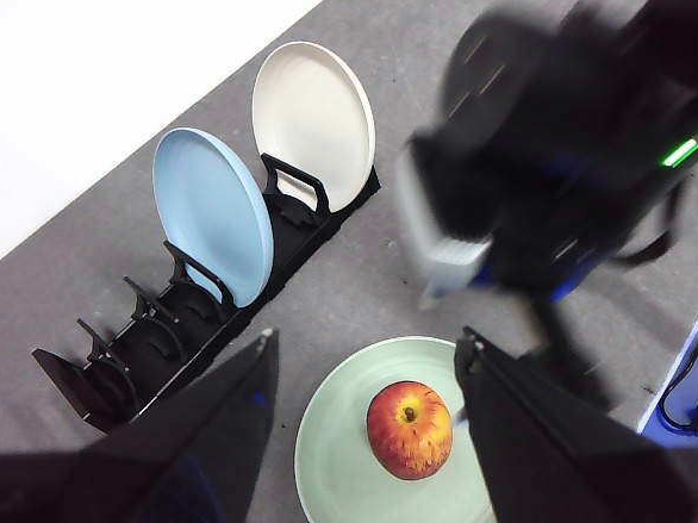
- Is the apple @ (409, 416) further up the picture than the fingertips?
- No.
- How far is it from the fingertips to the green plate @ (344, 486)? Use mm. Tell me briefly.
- Distance from the fingertips to the green plate @ (344, 486): 391 mm.
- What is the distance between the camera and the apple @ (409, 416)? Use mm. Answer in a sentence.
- The distance between the lens and the apple @ (409, 416) is 428 mm.
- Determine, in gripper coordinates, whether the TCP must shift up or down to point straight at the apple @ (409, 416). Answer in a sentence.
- For pointing at the apple @ (409, 416), the required vertical shift in the end effector's frame is down.
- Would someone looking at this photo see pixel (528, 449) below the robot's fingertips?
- Yes.
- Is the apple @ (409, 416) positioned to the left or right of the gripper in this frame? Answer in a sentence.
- In the photo, the apple @ (409, 416) is found to the right of the gripper.
